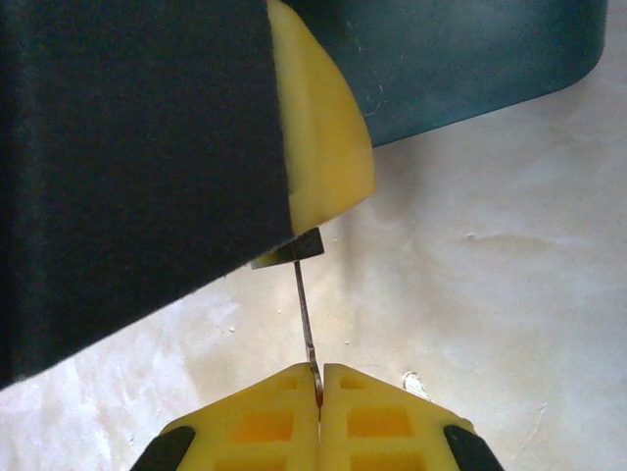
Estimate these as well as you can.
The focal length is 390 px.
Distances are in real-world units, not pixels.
**Question:** Now find how far point x=303, y=386 is from point x=17, y=343. Roughly is fine. Spell it out.
**Answer:** Five centimetres.

**Question:** Work out how far point x=303, y=386 is from the camera's viewpoint. Roughly is fine. Spell it out.
**Answer:** Eight centimetres.

**Question:** Farther one, point x=527, y=116 or point x=317, y=201?
**Answer:** Point x=527, y=116.

**Question:** Let me know the depth of point x=443, y=356. Roughly is fine. Spell it out.
**Answer:** Eleven centimetres.

**Question:** Can you see whether point x=17, y=343 or point x=353, y=435 is farther from the camera?
**Answer:** Point x=353, y=435.

**Question:** Compute the depth of point x=77, y=382 in camera coordinates. Roughly is fine. Spell it out.
**Answer:** Nineteen centimetres.

